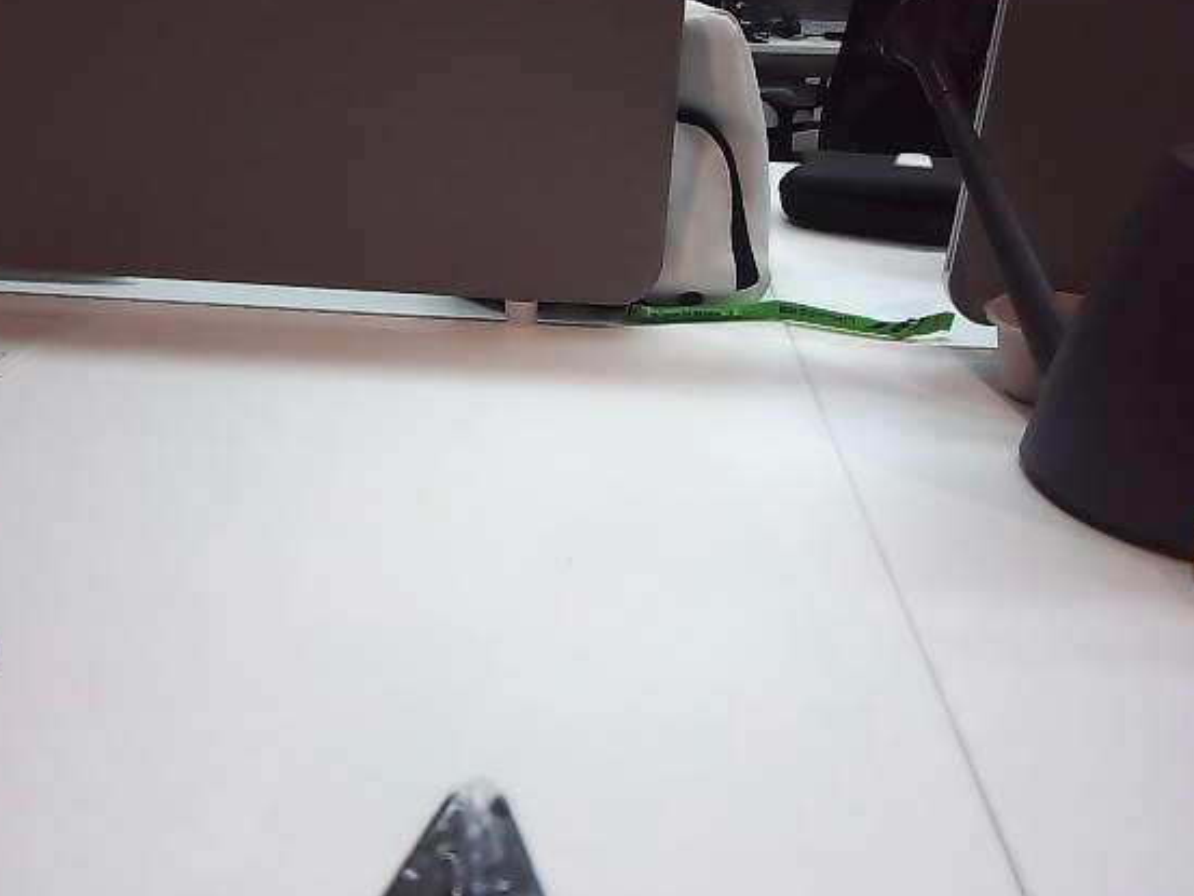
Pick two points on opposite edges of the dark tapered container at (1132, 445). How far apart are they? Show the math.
Physical size ≈ 15.7 cm
Edges: (1133, 214), (1133, 540)
Size in pixels = 540 - 214 = 326 px
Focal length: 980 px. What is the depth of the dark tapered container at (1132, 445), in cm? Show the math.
Distance = focal length × physical size / size in pixels = 980 × 15.7 / 326 = 47.2 cm
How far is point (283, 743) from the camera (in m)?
0.333
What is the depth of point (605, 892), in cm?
28.5
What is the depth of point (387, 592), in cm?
41.5
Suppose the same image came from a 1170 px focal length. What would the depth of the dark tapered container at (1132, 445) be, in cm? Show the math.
Distance = focal length × physical size / size in pixels = 1170 × 15.7 / 326 = 56.3 cm
